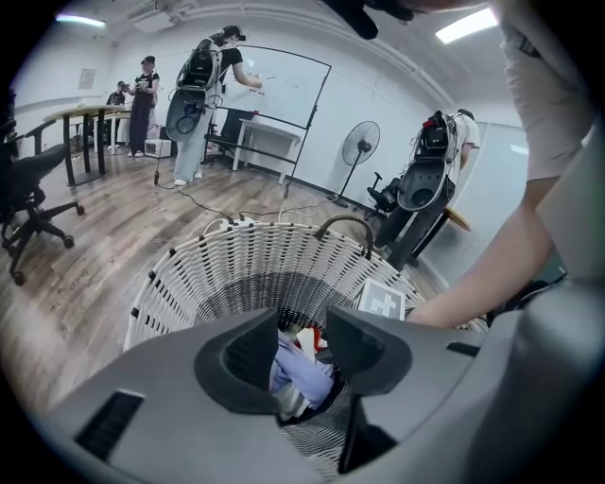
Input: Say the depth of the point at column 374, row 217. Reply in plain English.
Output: Depth: 2.38m.
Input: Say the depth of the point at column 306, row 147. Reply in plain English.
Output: Depth: 2.25m.
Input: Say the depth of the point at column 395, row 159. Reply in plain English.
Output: Depth: 2.25m.
